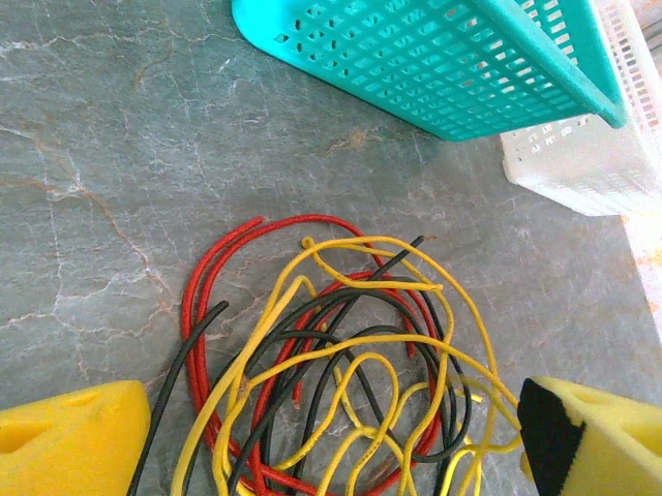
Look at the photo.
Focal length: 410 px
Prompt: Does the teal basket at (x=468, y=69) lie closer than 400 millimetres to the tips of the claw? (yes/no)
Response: Yes.

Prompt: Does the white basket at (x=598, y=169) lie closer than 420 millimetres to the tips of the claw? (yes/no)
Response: Yes.

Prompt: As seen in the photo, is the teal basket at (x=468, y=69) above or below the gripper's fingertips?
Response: Above.

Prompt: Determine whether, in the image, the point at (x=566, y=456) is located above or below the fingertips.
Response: Below.

